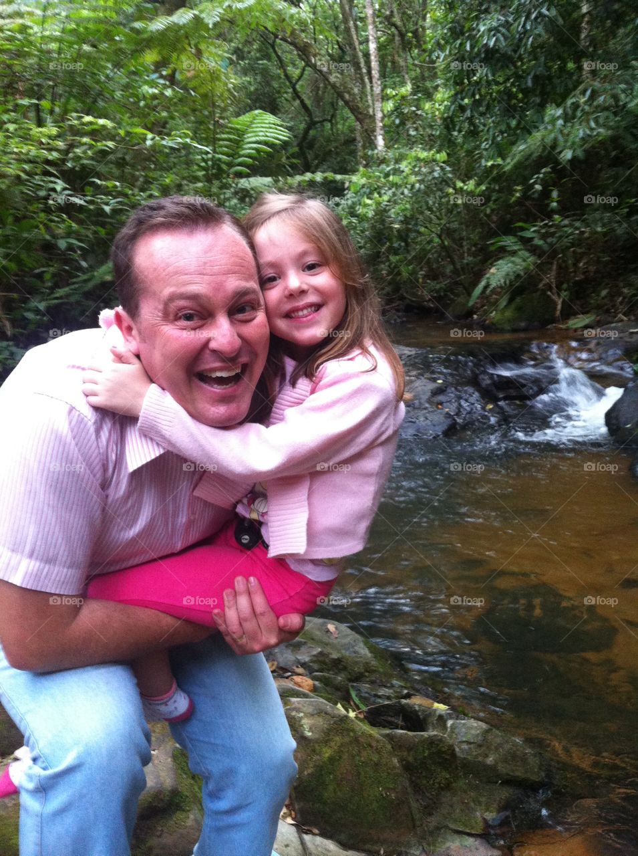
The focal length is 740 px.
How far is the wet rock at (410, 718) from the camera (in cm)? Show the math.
Endpoints: (367, 708), (457, 717)
Physical size ≈ 34.7 cm
Apparent size = √((457 - 367)² + (717 - 708)²) = 90 px
Depth = focal length · physical size / apparent size = 740 · 34.7 / 90 = 285.3 cm
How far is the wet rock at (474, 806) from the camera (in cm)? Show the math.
Endpoints: (438, 799), (508, 814)
Physical size ≈ 23.3 cm
Apparent size = √((508 - 438)² + (814 - 799)²) = 72 px
Depth = focal length · physical size / apparent size = 740 · 23.3 / 72 = 239.5 cm
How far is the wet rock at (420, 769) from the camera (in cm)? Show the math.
Endpoints: (385, 730), (432, 814)
Physical size ≈ 32.2 cm
Apparent size = √((432 - 385)² + (814 - 730)²) = 96 px
Depth = focal length · physical size / apparent size = 740 · 32.2 / 96 = 248.2 cm
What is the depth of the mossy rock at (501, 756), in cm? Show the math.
Endpoints: (445, 733), (544, 778)
Physical size ≈ 38.6 cm
Apparent size = √((544 - 445)² + (778 - 733)²) = 109 px
Depth = focal length · physical size / apparent size = 740 · 38.6 / 109 = 262.1 cm
